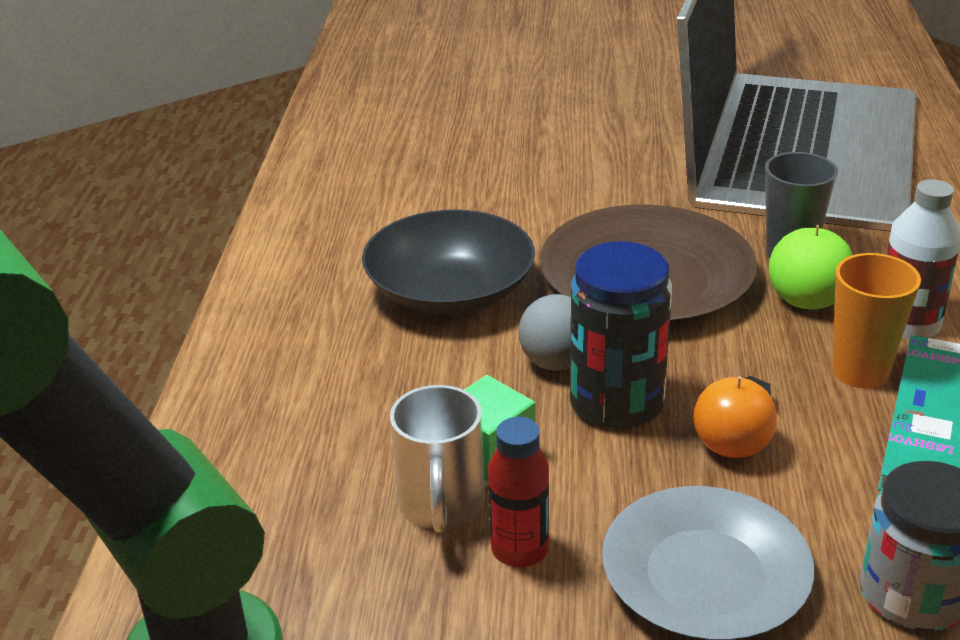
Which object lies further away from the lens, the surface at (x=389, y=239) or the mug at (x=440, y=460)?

the surface at (x=389, y=239)

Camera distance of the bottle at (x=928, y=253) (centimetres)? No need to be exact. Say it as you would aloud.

one hundred eight centimetres

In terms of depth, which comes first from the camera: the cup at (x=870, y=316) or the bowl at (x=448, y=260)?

the cup

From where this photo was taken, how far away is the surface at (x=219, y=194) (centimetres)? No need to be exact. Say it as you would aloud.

three hundred fifteen centimetres

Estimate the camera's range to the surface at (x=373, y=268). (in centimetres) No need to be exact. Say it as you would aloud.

one hundred twenty centimetres

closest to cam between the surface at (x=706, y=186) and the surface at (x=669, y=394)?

the surface at (x=669, y=394)

